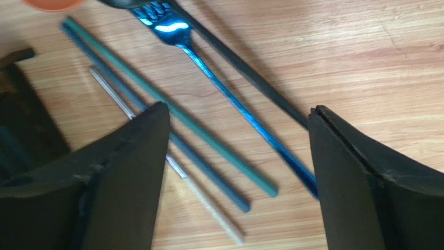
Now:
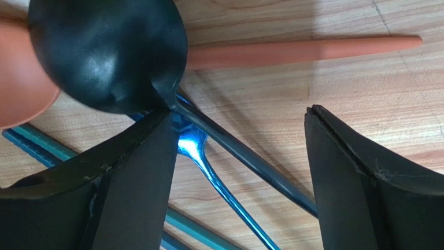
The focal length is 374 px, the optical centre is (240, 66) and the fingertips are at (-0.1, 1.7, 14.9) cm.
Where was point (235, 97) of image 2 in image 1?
out of view
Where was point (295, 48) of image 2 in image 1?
out of view
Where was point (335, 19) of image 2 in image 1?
out of view
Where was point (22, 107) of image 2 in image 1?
out of view
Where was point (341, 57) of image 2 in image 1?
out of view
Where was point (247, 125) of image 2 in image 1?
[220, 20]
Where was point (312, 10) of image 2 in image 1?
out of view
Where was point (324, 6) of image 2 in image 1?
out of view
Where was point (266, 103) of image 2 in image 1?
out of view
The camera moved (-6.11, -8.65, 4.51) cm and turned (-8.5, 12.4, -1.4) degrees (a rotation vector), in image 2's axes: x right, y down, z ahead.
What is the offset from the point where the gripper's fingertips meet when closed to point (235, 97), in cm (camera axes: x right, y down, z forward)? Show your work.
In image 1: out of view, so can't triangulate
Estimated depth ≈ 15.4 cm
Right of the camera = (x − centre x) × depth / focal length = (235 − 240) × 15.4 / 374 = -0.2 cm
Down from the camera = (y − centre y) × depth / focal length = (97 − 66) × 15.4 / 374 = 1.3 cm
Offset = (right, down, depth) − fingertips = (-0.2, 1.3, 15.4) − (-0.1, 1.7, 14.9) = (-0.1, -0.4, 0.5) cm
Between the fingers? maybe
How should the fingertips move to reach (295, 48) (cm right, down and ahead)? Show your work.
In image 1: out of view, so can't triangulate
Estimated depth ≈ 14.2 cm
Right of the camera = (x − centre x) × depth / focal length = (295 − 240) × 14.2 / 374 = 2.1 cm
Down from the camera = (y − centre y) × depth / focal length = (48 − 66) × 14.2 / 374 = -0.7 cm
Offset = (right, down, depth) − fingertips = (2.1, -0.7, 14.2) − (-0.1, 1.7, 14.9) = (2.2, -2.4, -0.7) cm
Between the fingers? no
